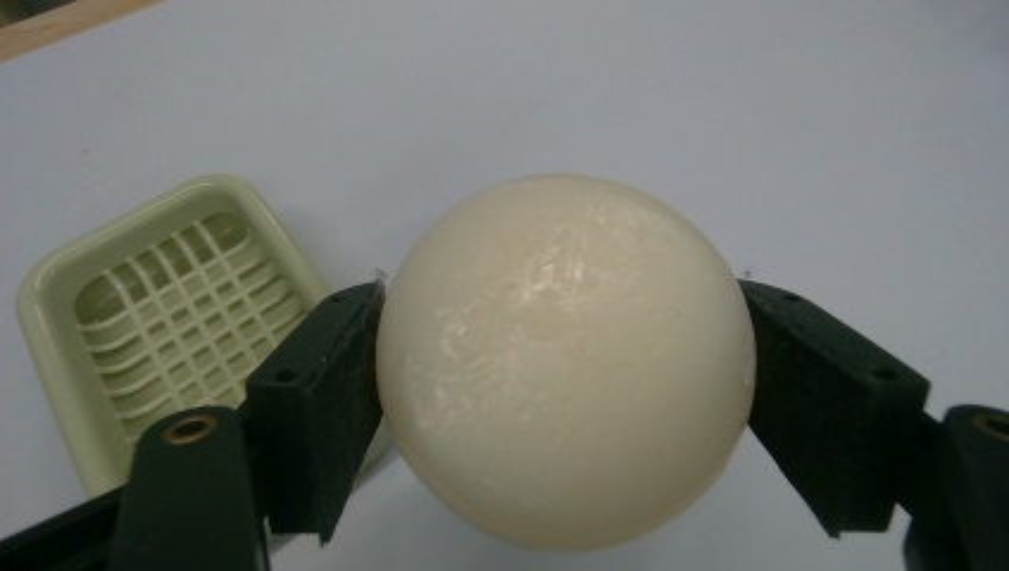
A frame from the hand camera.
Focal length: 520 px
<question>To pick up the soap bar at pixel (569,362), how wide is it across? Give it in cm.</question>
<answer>6.0 cm</answer>
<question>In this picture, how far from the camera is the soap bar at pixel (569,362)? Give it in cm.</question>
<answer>7.5 cm</answer>
